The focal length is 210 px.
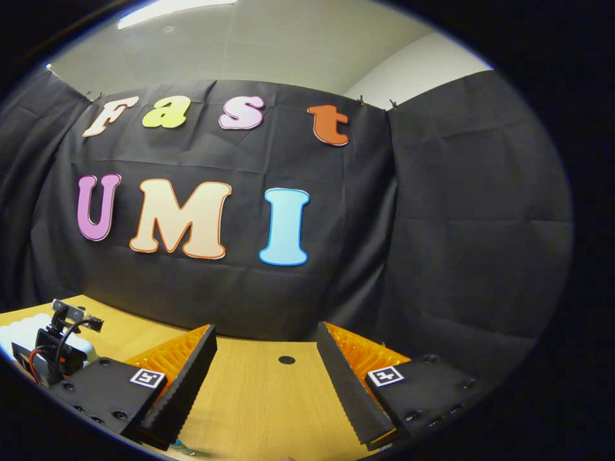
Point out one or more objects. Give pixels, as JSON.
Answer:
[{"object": "suitcase", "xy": [26, 333]}]

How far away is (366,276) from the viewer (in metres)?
0.872

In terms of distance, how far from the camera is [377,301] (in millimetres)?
889

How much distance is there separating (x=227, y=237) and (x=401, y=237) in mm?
733

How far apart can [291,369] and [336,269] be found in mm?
456

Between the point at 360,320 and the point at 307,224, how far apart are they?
1.878 ft

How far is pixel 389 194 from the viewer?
0.926 metres

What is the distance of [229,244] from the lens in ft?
2.205

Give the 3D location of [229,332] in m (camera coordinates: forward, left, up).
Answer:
(0.634, 0.272, -0.433)

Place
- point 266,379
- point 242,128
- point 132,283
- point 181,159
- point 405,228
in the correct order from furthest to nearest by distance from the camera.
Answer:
1. point 405,228
2. point 242,128
3. point 181,159
4. point 132,283
5. point 266,379

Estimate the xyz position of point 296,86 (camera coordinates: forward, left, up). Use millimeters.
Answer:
(866, 10, 893)

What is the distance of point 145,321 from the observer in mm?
523

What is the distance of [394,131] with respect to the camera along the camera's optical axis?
0.958 metres

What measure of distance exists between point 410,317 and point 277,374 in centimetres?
58.0

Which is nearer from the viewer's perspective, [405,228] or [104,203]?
[104,203]

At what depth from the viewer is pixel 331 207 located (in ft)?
2.660

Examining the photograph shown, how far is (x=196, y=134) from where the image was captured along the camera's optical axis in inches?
26.73

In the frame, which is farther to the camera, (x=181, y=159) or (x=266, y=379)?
(x=181, y=159)
